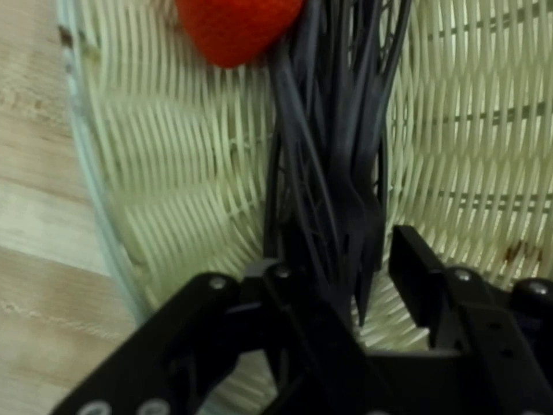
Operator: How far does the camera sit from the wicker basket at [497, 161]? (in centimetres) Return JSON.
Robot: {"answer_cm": 16.9}
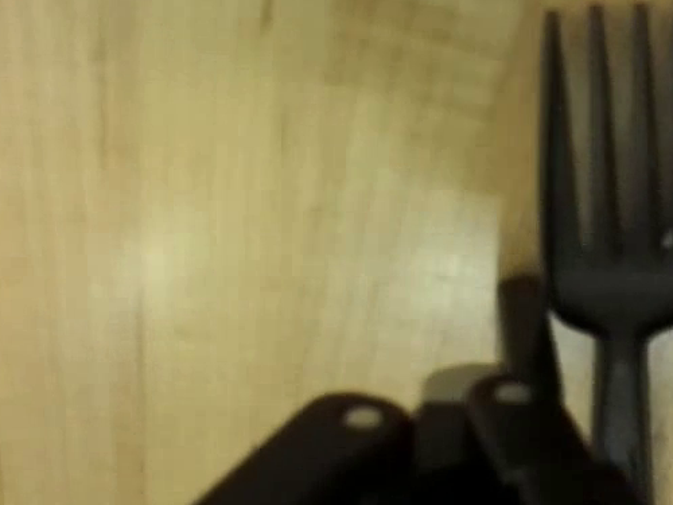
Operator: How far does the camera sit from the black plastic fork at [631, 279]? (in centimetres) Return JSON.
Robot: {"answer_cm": 14.2}
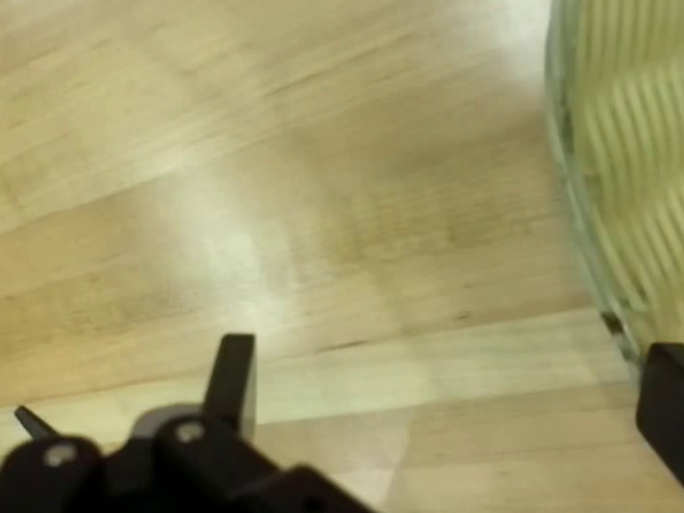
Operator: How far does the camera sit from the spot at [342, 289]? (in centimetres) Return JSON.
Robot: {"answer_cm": 24.1}
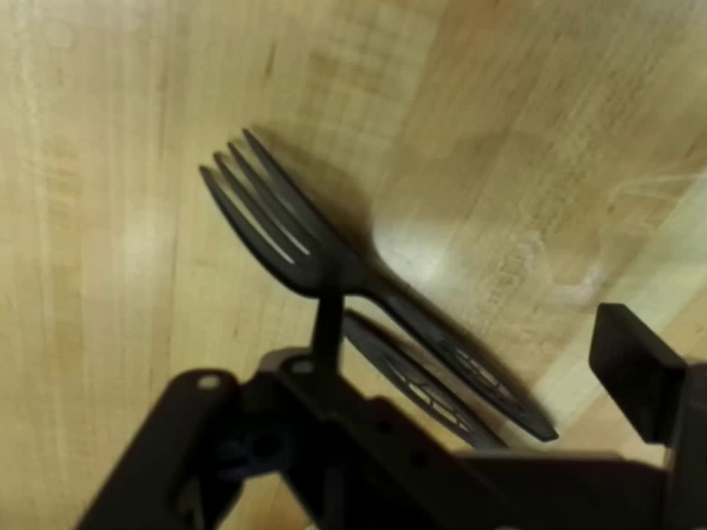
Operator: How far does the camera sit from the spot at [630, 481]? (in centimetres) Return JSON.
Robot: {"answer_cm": 8.7}
